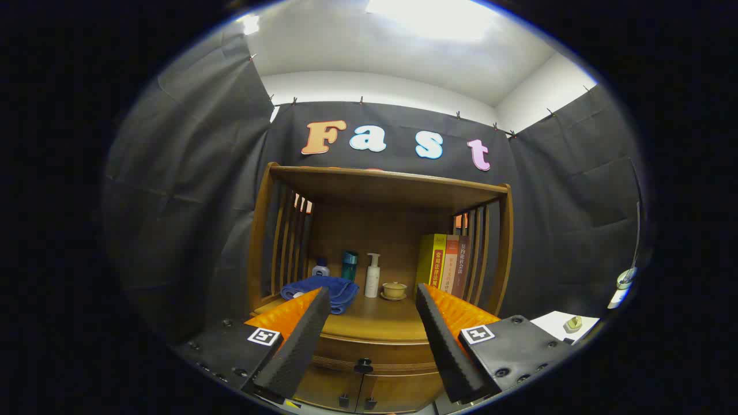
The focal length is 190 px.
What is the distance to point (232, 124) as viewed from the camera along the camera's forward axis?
2.748 ft

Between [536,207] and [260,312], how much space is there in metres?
1.991

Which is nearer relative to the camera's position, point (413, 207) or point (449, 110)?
point (413, 207)

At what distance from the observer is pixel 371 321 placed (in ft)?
1.471

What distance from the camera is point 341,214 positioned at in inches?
32.35

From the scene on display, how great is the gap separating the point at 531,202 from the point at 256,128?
252.7 centimetres

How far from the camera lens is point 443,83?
205.8cm

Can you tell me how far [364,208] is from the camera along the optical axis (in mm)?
825

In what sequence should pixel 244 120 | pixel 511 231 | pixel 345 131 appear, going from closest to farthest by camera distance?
1. pixel 511 231
2. pixel 244 120
3. pixel 345 131

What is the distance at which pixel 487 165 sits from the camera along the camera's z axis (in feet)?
4.891

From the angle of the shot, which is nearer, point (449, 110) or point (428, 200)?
point (428, 200)

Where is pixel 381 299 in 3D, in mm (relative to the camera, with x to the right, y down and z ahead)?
(29, 382, 677)

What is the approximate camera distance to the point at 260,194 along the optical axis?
0.418 m

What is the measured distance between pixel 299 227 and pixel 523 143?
235.9 centimetres

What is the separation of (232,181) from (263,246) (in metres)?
0.911

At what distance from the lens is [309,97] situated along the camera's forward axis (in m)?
1.756

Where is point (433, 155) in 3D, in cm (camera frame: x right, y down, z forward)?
(49.5, -57.2, 147.1)

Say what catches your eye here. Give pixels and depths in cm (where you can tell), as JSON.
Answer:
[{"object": "countertop", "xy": [377, 323], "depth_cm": 43.2}, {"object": "small dark knob", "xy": [363, 363]}, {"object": "teal bottle", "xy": [349, 265], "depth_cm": 70.4}, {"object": "saucer", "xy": [392, 299], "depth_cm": 63.9}, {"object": "white pump bottle", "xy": [373, 275], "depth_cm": 70.3}, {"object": "wooden cabinet", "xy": [381, 184], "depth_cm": 48.6}]
